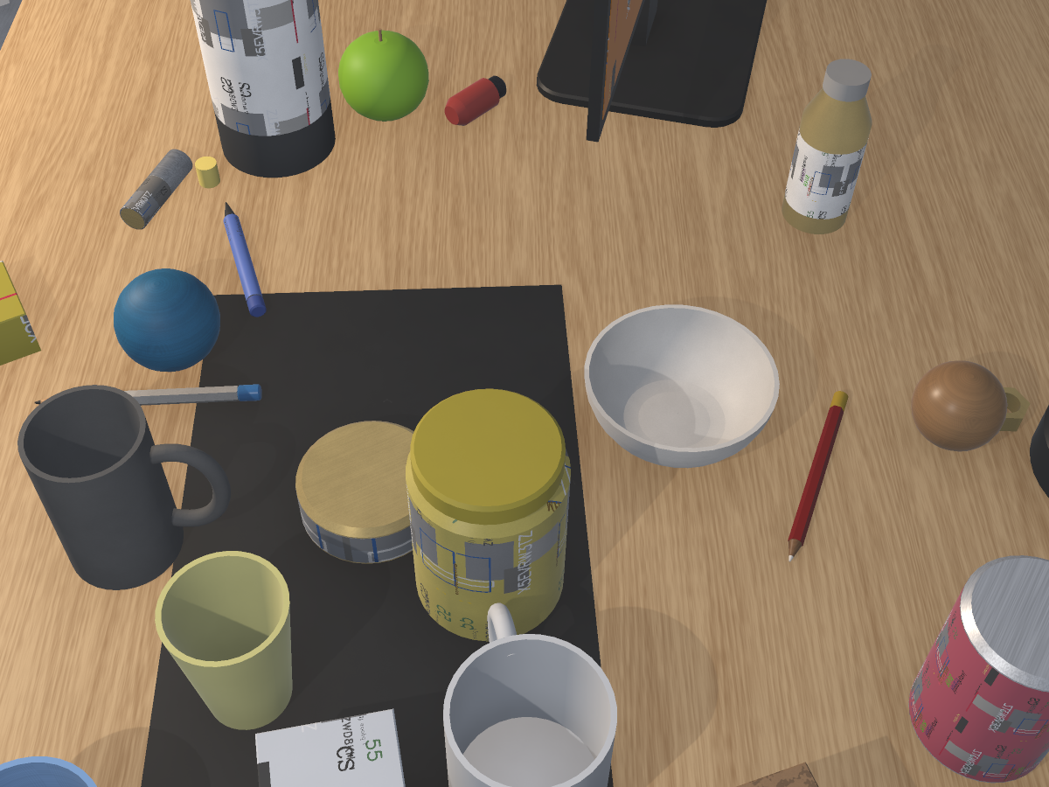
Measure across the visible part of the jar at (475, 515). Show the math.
True size ≈ 8.1 cm
Edge pixels: (409, 515), (567, 515)
Size in the image = 567 - 409 = 158 px
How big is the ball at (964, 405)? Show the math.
True size ≈ 5.5 cm
Edge pixels: (912, 405), (1006, 405)
Size in the image = 1006 - 912 = 94 px
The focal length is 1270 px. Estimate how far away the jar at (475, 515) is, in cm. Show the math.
Distance = focal length · true size / size in the image = 1270 · 8.1 / 158 = 65.1 cm
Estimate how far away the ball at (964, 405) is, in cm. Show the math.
Distance = focal length · true size / size in the image = 1270 · 5.5 / 94 = 74.3 cm
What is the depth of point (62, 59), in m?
1.059
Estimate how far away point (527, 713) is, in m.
0.674
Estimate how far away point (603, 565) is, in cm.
74.7
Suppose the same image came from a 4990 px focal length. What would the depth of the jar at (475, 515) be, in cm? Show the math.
Distance = focal length · true size / size in the image = 4990 · 8.1 / 158 = 255.8 cm
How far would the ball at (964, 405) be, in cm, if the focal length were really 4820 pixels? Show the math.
Distance = focal length · true size / size in the image = 4820 · 5.5 / 94 = 282.0 cm
